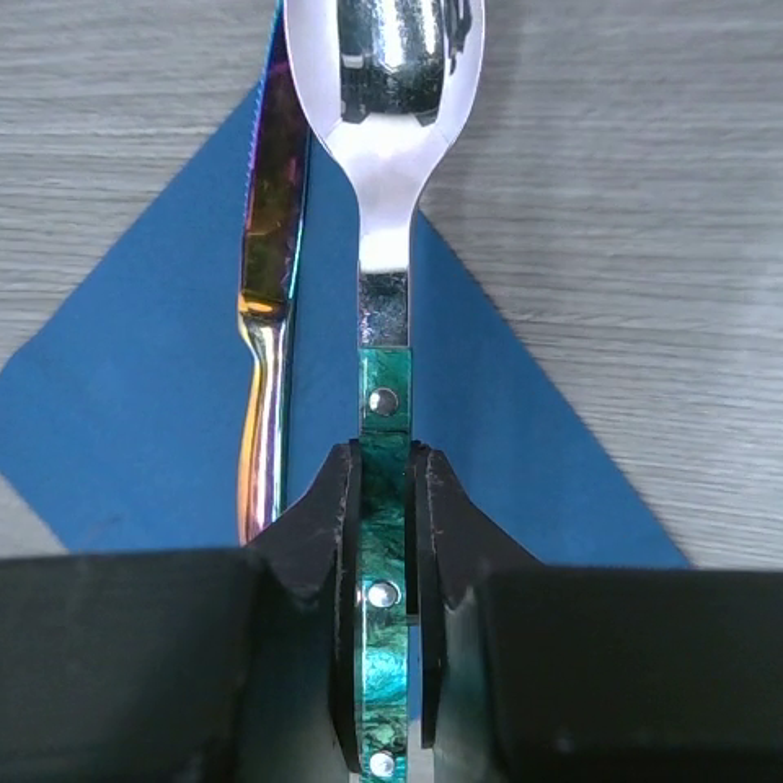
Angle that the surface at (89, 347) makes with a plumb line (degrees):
90 degrees
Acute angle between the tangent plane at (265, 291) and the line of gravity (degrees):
81 degrees
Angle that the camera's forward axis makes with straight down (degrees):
23 degrees
